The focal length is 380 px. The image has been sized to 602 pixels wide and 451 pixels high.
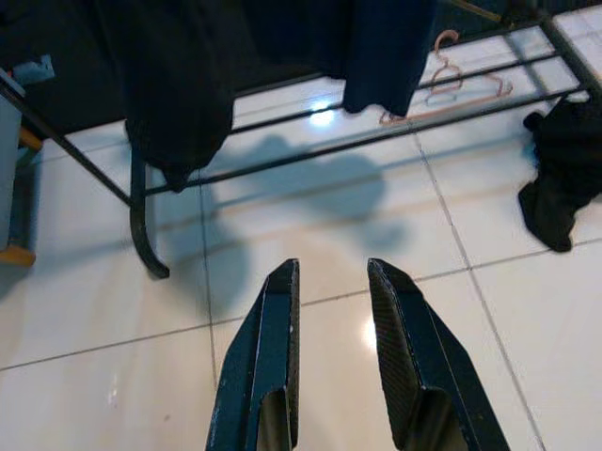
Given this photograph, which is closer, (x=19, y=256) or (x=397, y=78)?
(x=397, y=78)

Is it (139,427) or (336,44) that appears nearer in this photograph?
(336,44)

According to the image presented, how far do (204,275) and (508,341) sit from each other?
65.5 cm

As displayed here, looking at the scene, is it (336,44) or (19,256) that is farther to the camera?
(19,256)

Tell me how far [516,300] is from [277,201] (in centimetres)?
55.8

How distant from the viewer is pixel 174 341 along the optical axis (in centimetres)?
82.8

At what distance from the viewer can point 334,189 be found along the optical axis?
92.1 centimetres

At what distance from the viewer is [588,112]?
2.541 ft

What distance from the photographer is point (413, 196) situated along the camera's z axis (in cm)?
89.2

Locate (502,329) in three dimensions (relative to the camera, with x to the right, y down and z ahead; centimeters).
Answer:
(40.1, 21.5, 75.1)

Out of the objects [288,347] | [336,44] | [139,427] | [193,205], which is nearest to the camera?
[288,347]

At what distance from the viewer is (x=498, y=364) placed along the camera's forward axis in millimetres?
729

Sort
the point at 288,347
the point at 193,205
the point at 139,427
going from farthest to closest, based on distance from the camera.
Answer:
the point at 193,205 → the point at 139,427 → the point at 288,347

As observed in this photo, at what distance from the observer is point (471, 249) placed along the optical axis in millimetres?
820

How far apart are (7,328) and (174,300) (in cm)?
40.3

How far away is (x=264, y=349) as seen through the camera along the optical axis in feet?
0.247

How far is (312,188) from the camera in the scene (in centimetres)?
92.9

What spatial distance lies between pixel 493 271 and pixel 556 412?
0.889ft

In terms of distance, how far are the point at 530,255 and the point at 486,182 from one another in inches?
7.31

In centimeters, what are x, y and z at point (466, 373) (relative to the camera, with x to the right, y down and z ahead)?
(3.1, 2.8, 7.1)

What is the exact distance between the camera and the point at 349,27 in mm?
500

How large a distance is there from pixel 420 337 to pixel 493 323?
0.794 meters

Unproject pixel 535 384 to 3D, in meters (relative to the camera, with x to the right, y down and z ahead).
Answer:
(0.437, 0.305, 0.704)
